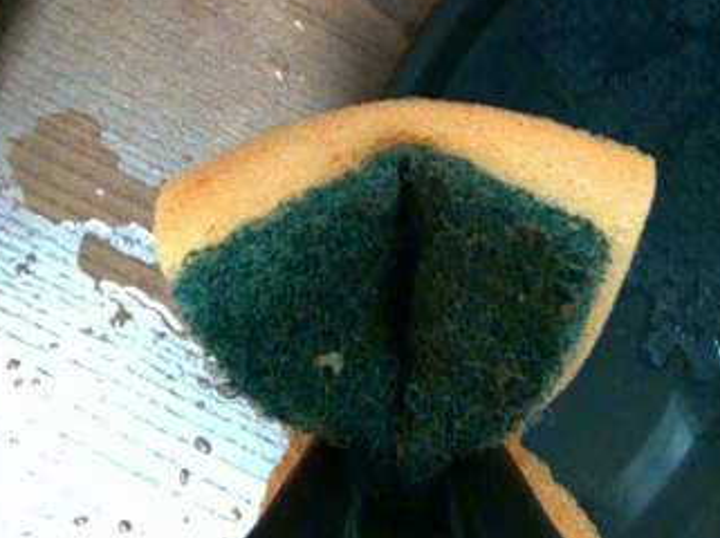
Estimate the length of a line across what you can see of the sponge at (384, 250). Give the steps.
Real span ≈ 3.9 cm
Edges: (312, 434), (444, 103)
Span in the image = sqrt((444 - 312)^2 + (434 - 103)^2) = 356 px
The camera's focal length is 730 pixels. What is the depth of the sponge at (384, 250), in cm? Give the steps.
Distance from the camera = focal length * real span / span in the image = 730 * 3.9 / 356 = 8.0 cm
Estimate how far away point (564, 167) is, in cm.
7.8
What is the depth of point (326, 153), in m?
0.08
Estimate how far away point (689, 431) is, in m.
0.23
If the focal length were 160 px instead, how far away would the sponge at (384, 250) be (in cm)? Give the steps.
Distance from the camera = focal length * real span / span in the image = 160 * 3.9 / 356 = 1.8 cm
